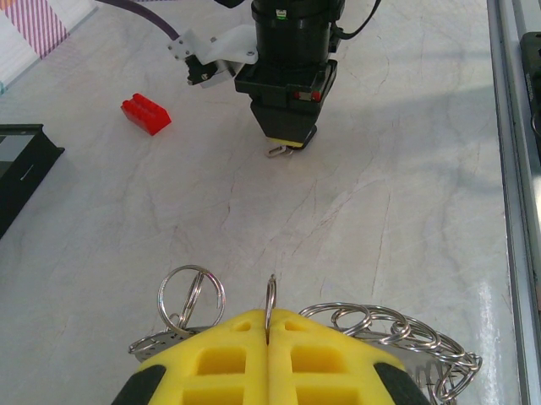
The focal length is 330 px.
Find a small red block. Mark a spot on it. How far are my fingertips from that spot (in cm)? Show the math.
Where the fingertips would meet: pixel (268, 328), depth ≈ 9.3 cm
Small red block: pixel (145, 114), depth ≈ 40.1 cm
Ahead = object depth − fingertip depth = 40.1 − 9.3 = 30.8 cm
Right of the fingertips ≈ -14.6 cm
Down from the fingertips ≈ -14.4 cm
Straight-line distance = √(ahead² + right² + down²) = √(30.8² + (-14.6)² + (-14.4)²) = 37.0 cm
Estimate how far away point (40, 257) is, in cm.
32.5
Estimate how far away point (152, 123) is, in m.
0.401
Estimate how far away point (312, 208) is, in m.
0.305
